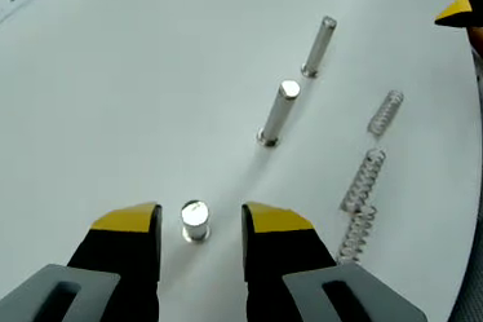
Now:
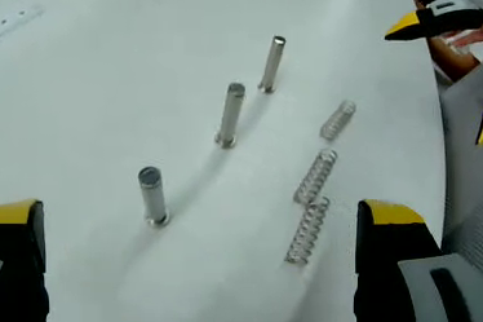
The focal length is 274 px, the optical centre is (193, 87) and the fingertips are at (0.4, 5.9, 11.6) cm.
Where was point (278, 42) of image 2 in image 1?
[328, 23]
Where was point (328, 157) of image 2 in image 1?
[377, 158]
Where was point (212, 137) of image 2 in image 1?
[254, 135]
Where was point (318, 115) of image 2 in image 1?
[364, 106]
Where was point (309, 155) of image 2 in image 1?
[356, 155]
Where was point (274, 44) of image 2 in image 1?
[323, 26]
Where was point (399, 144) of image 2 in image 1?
[443, 141]
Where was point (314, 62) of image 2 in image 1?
[356, 41]
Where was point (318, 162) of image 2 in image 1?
[366, 164]
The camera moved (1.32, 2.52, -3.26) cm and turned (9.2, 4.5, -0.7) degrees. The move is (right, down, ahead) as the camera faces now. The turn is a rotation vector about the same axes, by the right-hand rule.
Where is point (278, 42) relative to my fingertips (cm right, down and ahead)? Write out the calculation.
Same point in image 1: (328, 23)
Lens distortion: too large to triangulate
Depth ≈ 23.1 cm
Right of the camera ≈ 7.4 cm
Down from the camera ≈ -4.0 cm
From the fingertips = (right, down, depth) - fingertips = (7.4, -4.0, 23.1) - (0.4, 5.9, 11.6) = (7.0, -9.9, 11.5) cm
Between the fingers? no
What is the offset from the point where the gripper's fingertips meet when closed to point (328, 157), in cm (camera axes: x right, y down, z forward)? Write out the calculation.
Same point in image 1: (377, 158)
Lens distortion: too large to triangulate
Depth ≈ 20.3 cm
Right of the camera ≈ 11.2 cm
Down from the camera ≈ 5.8 cm
From the fingertips = (right, down, depth) - fingertips = (11.2, 5.8, 20.3) - (0.4, 5.9, 11.6) = (10.8, -0.1, 8.7) cm
Between the fingers? no
